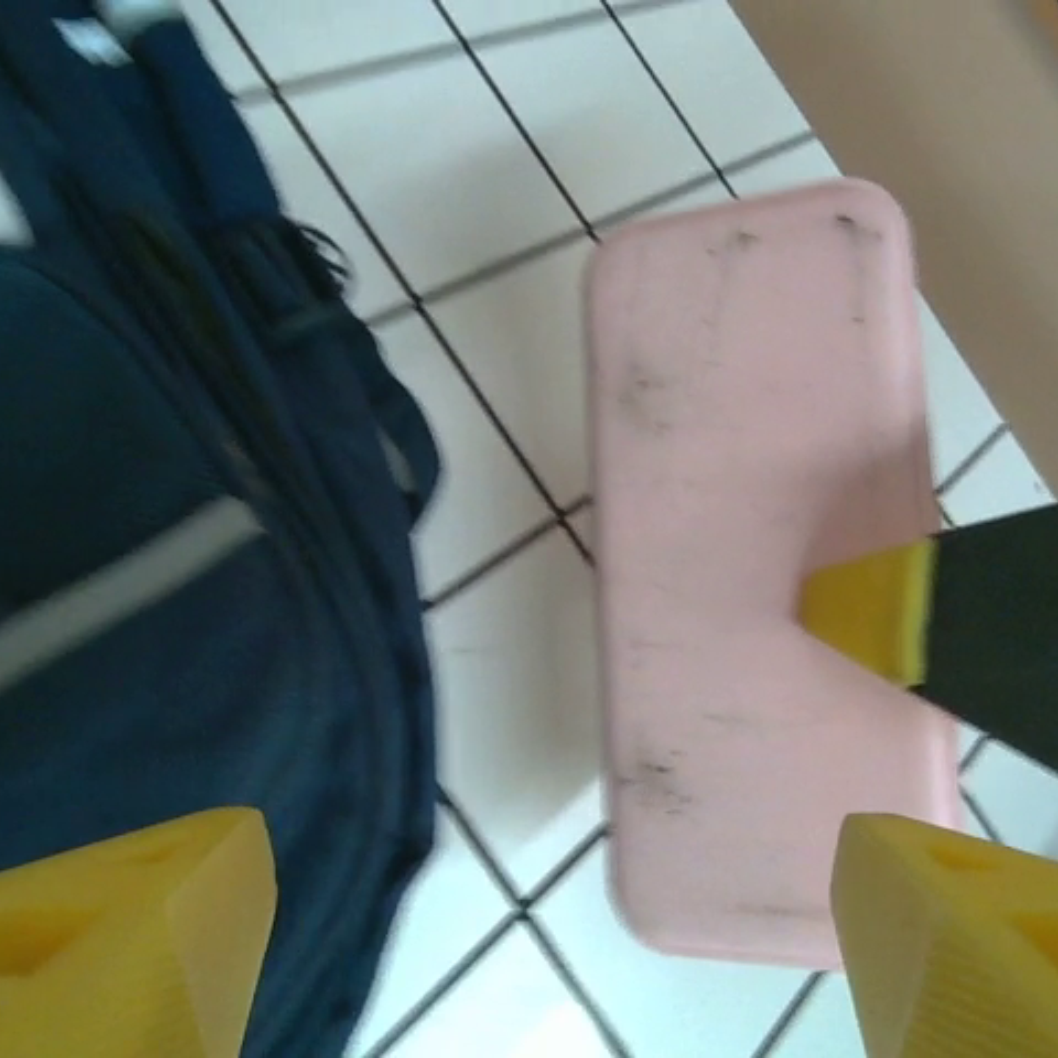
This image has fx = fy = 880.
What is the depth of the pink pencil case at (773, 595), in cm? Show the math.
Real size ~ 20.2 cm
Endpoints: (755, 201), (791, 962)
Size in pixels = sqrt((791 - 755)**2 + (962 - 201)**2) = 762 px
Depth = focal length * real size / size in pixels = 880 * 20.2 / 762 = 23.3 cm
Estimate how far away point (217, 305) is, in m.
0.23
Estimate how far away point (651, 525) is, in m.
0.24
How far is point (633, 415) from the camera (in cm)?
24.8
